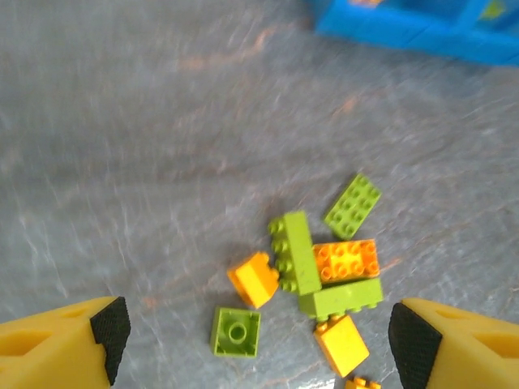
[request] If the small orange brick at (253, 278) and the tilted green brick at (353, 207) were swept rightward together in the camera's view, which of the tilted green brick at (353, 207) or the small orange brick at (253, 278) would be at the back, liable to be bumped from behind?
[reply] the small orange brick
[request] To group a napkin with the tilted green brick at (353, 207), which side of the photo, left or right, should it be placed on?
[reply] right
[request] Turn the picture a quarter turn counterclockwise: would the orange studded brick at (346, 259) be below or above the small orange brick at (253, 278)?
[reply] above
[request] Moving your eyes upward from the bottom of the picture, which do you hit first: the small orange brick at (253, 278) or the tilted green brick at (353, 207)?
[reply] the small orange brick
